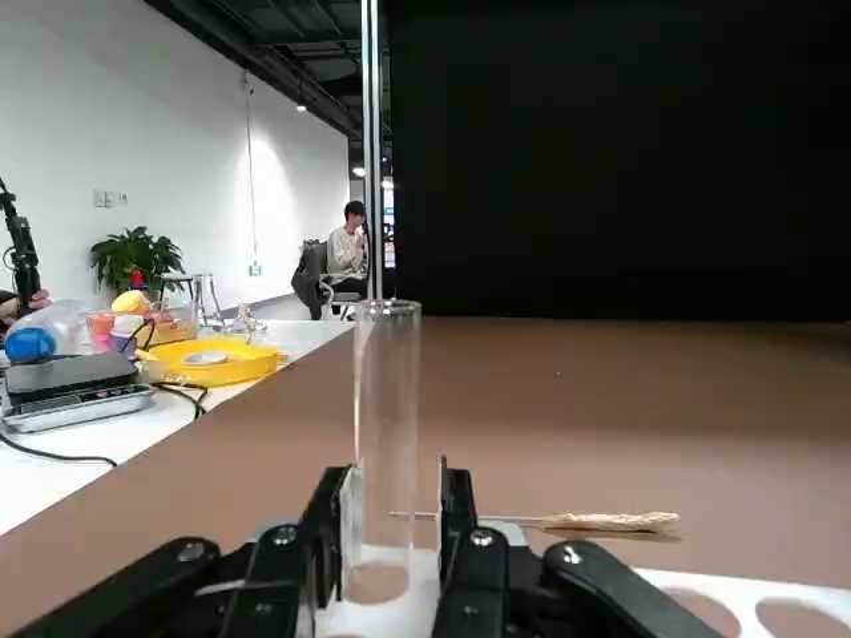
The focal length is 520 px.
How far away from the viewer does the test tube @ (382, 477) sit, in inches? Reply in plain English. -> Looking through the camera, the test tube @ (382, 477) is about 5.5 inches away.
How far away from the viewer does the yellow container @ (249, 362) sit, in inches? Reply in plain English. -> Looking through the camera, the yellow container @ (249, 362) is about 29.7 inches away.
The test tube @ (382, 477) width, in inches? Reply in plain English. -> The test tube @ (382, 477) is roughly 0.6 inches across.
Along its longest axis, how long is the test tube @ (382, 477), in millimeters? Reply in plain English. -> The true length of the test tube @ (382, 477), not its pixel size, is 85 millimeters.
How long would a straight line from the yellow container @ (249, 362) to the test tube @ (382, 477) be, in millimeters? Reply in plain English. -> The distance from the yellow container @ (249, 362) to the test tube @ (382, 477) is 663 millimeters.
